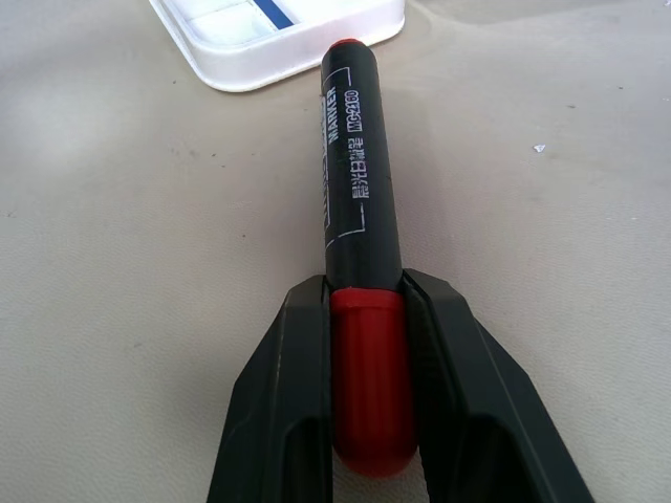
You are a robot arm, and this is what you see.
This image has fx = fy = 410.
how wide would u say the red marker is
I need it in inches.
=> Maybe 0.6 inches.
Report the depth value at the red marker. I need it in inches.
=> Approximately 2.8 inches.
